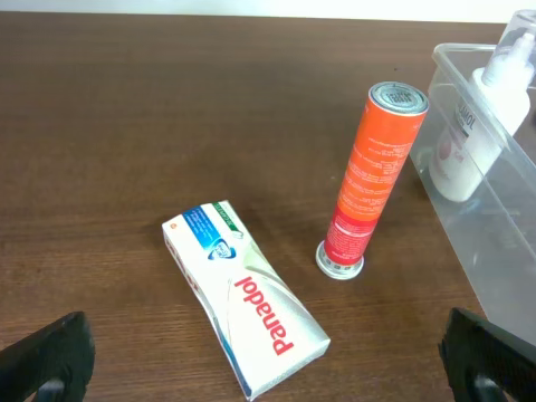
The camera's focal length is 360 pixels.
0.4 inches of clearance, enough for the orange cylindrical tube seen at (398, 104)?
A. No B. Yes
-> A. No
